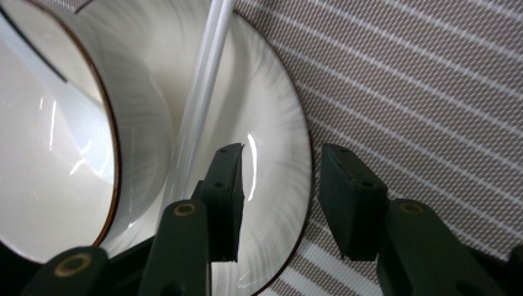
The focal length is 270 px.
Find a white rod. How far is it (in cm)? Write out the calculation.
Location: (199, 104)
Opposite edges: (184, 111), (206, 116)
Span in pixels = √((206 − 184)² + (116 − 111)²) = 23 px
True span ≈ 1.4 cm
Distance from the camera = focal length × true span ÷ span in pixels = 270 × 1.4 ÷ 23 = 16.4 cm
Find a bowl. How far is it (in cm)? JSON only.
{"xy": [54, 141], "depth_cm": 16.0}
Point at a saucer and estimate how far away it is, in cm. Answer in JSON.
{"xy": [271, 131], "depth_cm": 14.2}
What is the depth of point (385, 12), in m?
0.124
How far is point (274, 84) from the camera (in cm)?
13.1
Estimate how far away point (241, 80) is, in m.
0.144
